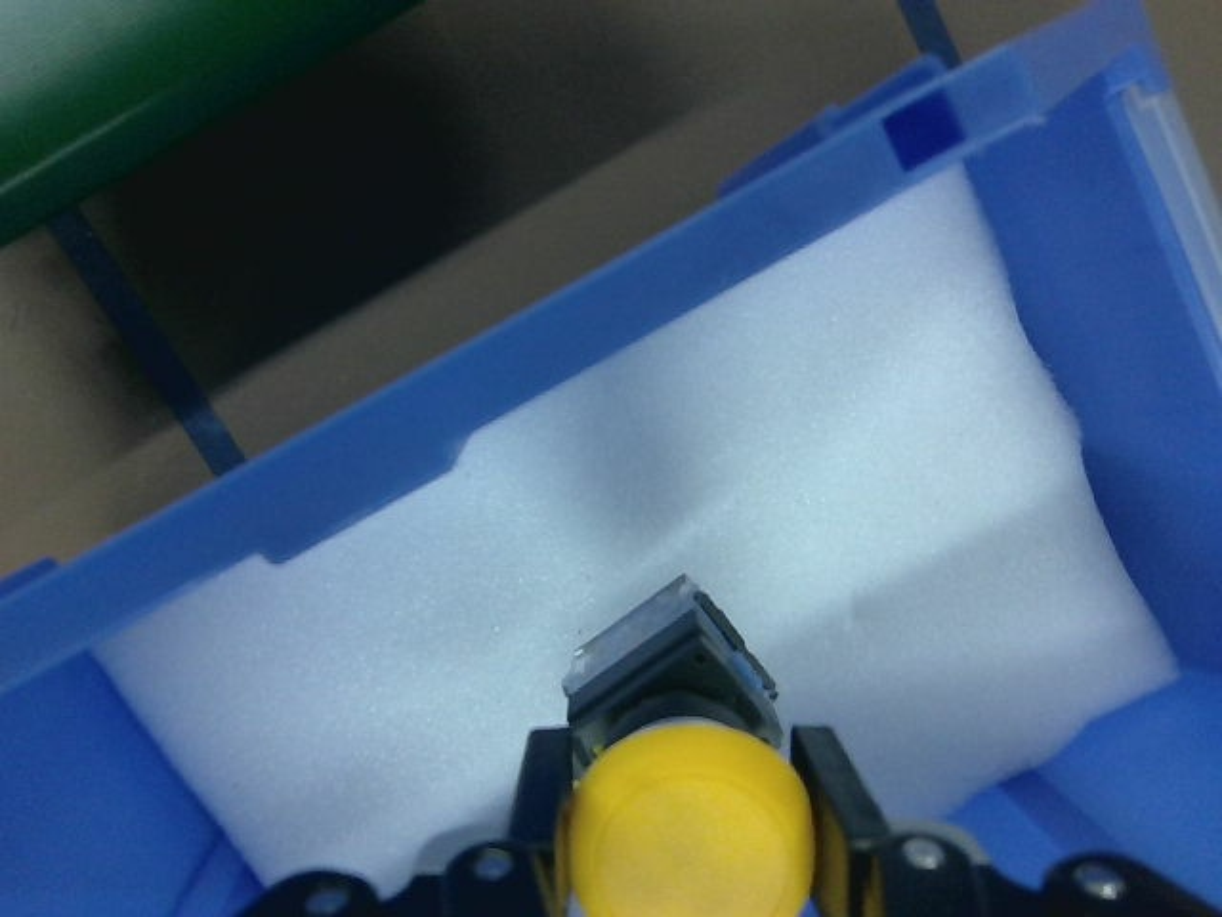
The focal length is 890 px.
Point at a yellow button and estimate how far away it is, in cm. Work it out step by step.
Position in the image: (690, 820)
Edge pixels: (569, 819), (810, 819)
Span in pixels = 810 − 569 = 241 px
Physical span ≈ 3.7 cm
Distance from the camera = focal length × physical span / span in pixels = 890 × 3.7 / 241 = 13.7 cm
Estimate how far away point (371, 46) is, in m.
0.243
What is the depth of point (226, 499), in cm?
12.2
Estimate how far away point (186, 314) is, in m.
0.248
